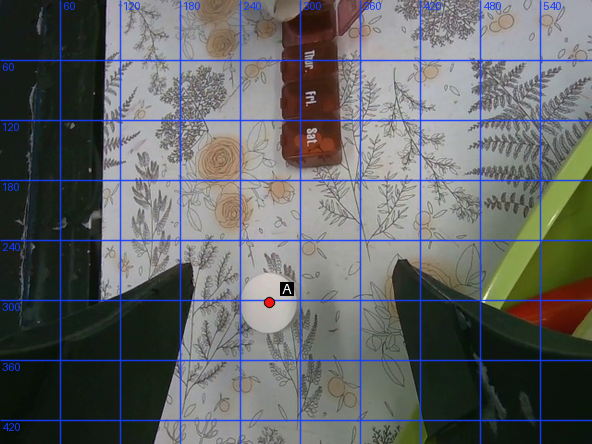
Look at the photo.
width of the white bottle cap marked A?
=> 3.9 cm
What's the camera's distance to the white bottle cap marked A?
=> 23.4 cm
